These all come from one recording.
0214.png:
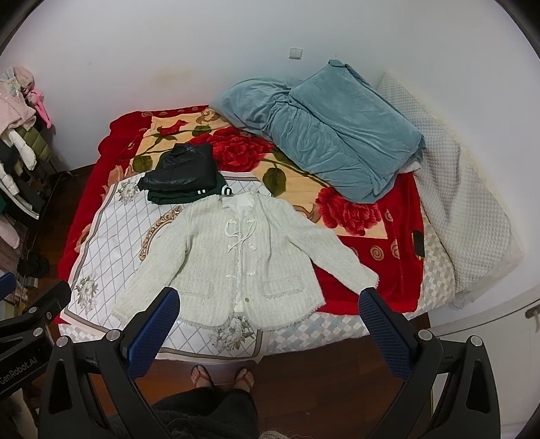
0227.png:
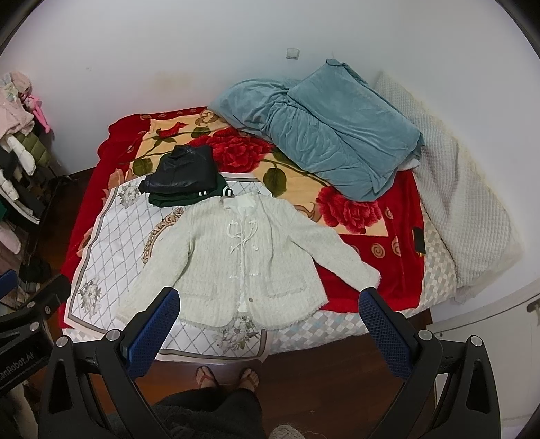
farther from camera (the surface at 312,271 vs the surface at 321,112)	The surface at 321,112.
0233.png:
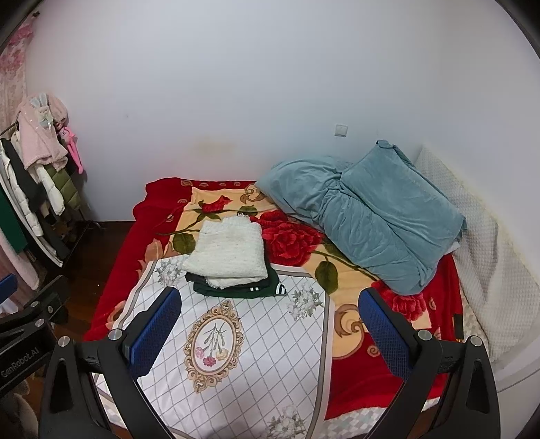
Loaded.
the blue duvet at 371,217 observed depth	38 inches.
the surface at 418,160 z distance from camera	53 inches.
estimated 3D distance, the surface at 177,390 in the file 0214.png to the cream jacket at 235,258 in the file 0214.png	33 inches.
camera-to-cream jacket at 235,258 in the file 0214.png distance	29 inches.
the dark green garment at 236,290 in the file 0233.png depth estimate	32 inches.
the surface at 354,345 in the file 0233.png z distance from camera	27 inches.
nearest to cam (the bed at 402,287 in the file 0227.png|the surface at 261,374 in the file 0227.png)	The bed at 402,287 in the file 0227.png.
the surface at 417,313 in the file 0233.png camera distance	29 inches.
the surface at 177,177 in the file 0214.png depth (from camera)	31 inches.
